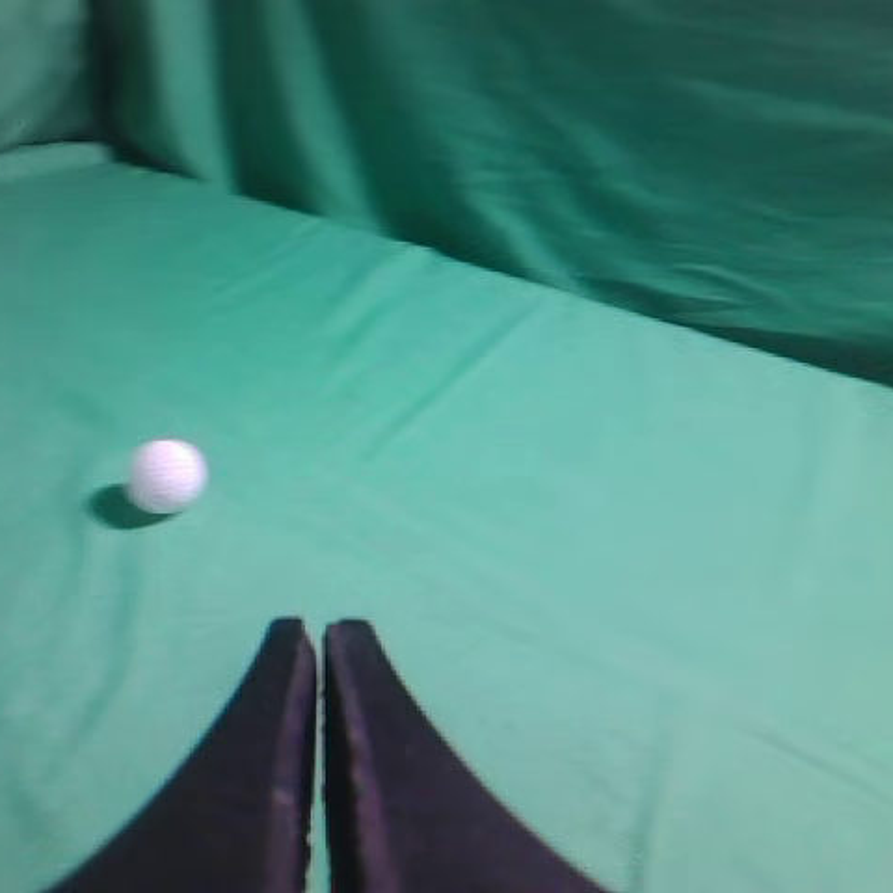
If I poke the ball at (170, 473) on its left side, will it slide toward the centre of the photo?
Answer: yes
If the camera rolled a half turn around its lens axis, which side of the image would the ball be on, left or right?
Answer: right
